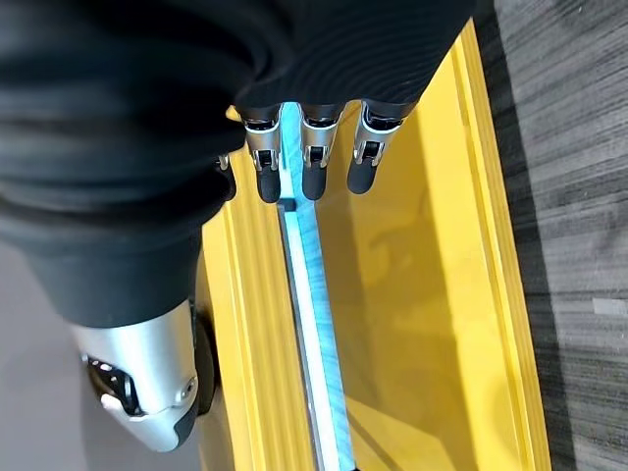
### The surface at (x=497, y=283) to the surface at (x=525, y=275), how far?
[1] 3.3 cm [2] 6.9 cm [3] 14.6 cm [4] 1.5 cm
[3] 14.6 cm

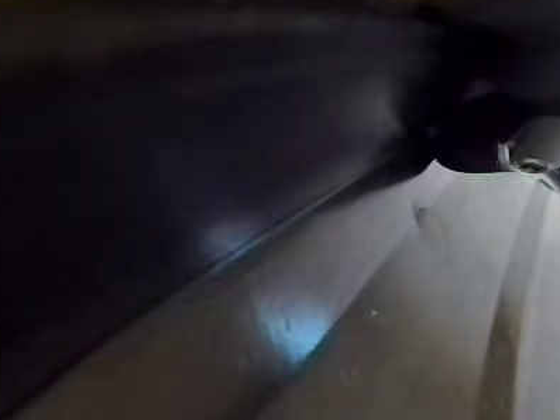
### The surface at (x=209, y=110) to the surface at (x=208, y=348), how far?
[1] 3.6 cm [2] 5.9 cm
[2] 5.9 cm

